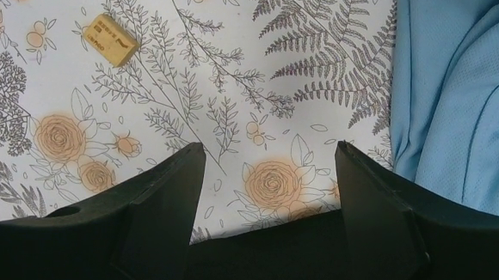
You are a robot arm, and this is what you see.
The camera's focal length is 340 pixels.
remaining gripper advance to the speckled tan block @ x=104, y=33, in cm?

~10.6 cm

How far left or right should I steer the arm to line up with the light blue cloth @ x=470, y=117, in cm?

right 12.9 cm

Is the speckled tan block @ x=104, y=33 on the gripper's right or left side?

left

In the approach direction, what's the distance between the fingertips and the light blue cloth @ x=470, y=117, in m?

~0.053 m

